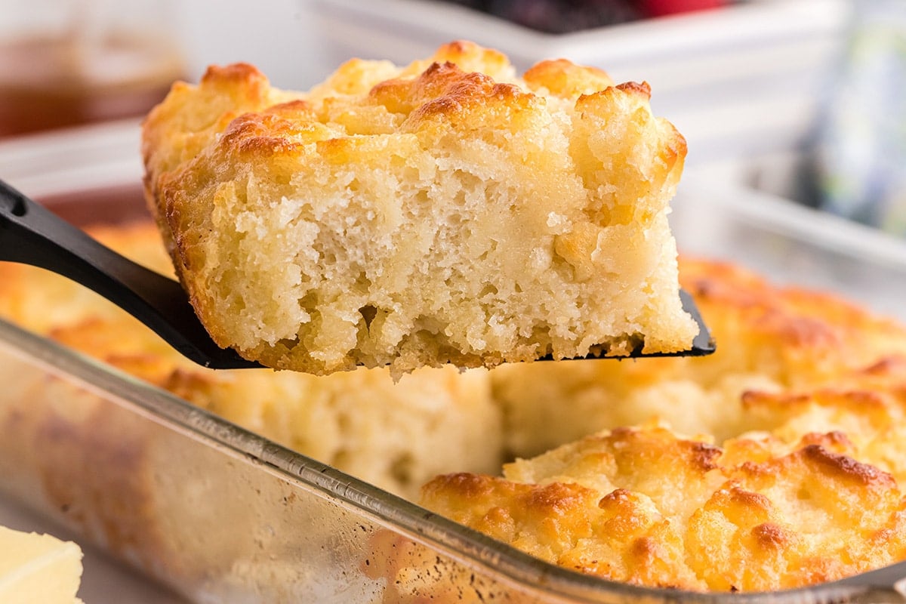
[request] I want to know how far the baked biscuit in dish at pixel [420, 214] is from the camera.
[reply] It's 22.4cm away.
